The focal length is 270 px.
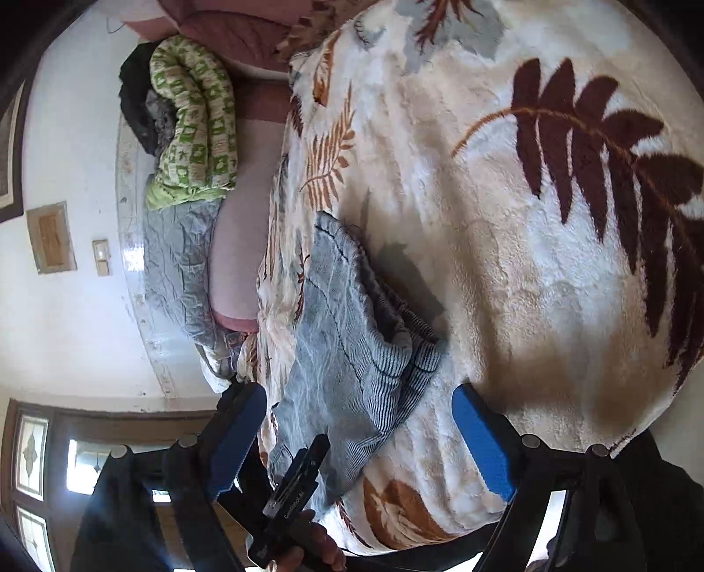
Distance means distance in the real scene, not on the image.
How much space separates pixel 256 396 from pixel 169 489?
54mm

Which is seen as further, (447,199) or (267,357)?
(267,357)

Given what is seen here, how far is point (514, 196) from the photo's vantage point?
0.263ft

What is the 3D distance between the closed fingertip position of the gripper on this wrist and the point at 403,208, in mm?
96

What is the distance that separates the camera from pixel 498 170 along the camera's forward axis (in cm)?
8.4

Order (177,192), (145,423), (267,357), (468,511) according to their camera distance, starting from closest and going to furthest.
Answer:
1. (468,511)
2. (177,192)
3. (267,357)
4. (145,423)

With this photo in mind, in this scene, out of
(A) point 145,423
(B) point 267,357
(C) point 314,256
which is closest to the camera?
(C) point 314,256

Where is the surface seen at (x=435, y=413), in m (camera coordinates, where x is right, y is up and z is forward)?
(0.041, -0.054, 0.129)

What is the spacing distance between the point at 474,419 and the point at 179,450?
0.324 ft

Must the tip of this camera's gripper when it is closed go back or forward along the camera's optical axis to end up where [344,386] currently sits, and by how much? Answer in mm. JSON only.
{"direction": "forward", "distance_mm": 73}

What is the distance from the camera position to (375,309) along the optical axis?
13.0 cm

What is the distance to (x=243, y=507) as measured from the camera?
19.3 cm

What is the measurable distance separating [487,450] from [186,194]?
680 millimetres

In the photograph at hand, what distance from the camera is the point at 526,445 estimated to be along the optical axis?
0.06 metres

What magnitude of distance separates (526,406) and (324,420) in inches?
8.39

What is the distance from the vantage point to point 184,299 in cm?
74.7

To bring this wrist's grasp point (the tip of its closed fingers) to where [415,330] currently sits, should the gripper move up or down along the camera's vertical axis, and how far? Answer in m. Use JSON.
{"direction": "up", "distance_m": 0.027}

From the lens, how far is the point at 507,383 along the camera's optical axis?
9.1cm

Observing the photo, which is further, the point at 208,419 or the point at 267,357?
the point at 208,419

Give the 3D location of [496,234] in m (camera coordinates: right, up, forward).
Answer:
(0.053, 0.029, 0.090)

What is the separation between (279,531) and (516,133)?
32.4 cm

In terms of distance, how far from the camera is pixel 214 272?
29.17 inches

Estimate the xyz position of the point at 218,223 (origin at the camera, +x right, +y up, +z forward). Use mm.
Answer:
(-377, 237, 643)

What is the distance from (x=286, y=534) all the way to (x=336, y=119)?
435 mm

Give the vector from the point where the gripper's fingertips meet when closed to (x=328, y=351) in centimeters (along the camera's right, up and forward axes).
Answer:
(-2.7, 0.0, 11.2)

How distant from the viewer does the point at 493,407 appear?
9.6cm

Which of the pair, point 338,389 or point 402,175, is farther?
point 338,389
